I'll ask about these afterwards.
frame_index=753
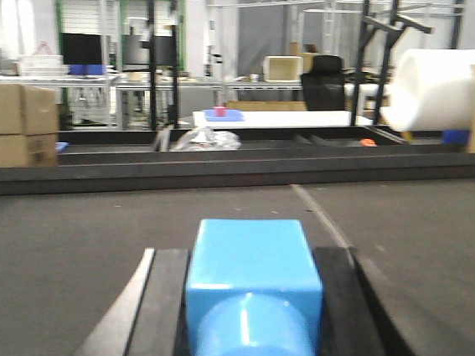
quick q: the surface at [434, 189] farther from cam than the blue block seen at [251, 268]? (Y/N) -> Y
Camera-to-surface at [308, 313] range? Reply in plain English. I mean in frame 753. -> From where the picture was taken, the surface at [308, 313] is about 8.9 cm away.
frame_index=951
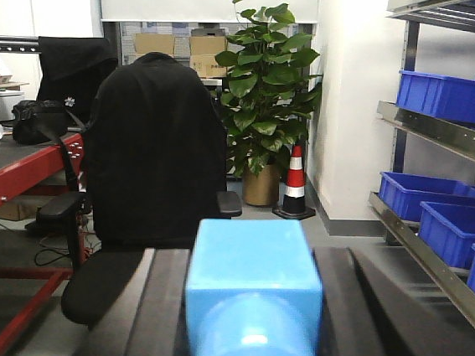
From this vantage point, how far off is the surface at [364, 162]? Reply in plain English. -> Seen from the camera, the surface at [364, 162] lies at a depth of 259.9 cm.
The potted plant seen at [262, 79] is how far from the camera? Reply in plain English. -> The picture puts the potted plant seen at [262, 79] at a depth of 288.9 cm.
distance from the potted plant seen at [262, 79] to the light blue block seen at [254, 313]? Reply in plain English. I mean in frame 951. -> Between the potted plant seen at [262, 79] and the light blue block seen at [254, 313], the distance is 290.3 cm.
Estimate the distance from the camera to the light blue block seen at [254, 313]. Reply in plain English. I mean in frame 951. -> The light blue block seen at [254, 313] sits 8.0 cm from the camera.
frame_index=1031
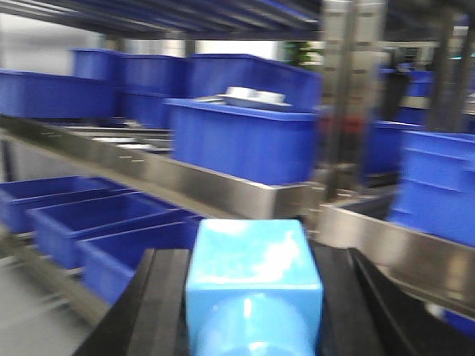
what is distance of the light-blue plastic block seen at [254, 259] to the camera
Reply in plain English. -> The scene depth at the light-blue plastic block seen at [254, 259] is 10.3 cm.
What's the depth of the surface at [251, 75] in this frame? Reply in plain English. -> The z-distance from the camera to the surface at [251, 75] is 151.1 cm.
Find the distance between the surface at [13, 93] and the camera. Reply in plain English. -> In this image, the depth of the surface at [13, 93] is roughly 162.1 cm.
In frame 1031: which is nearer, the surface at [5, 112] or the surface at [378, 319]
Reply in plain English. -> Out of the surface at [5, 112] and the surface at [378, 319], closest to the camera is the surface at [378, 319].
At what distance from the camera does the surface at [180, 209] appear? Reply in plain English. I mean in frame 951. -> The camera's distance to the surface at [180, 209] comes out to 171.8 cm.
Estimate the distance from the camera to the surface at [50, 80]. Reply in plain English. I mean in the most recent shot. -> The camera is separated from the surface at [50, 80] by 167.8 cm.
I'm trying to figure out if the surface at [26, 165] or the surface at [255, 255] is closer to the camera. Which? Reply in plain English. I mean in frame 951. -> In the depth comparison of the surface at [26, 165] and the surface at [255, 255], the closer one is the surface at [255, 255].
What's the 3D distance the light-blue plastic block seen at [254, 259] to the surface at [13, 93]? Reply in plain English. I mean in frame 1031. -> A straight line from the light-blue plastic block seen at [254, 259] to the surface at [13, 93] would be 177.9 cm long.
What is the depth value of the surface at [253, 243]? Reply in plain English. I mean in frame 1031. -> The camera sees the surface at [253, 243] at a depth of 10.9 cm.
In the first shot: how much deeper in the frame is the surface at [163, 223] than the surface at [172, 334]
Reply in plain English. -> How much farther the surface at [163, 223] is than the surface at [172, 334] from the camera: 86.0 cm.
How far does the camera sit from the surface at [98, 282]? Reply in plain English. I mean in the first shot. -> The surface at [98, 282] has a depth from the camera of 71.7 cm.
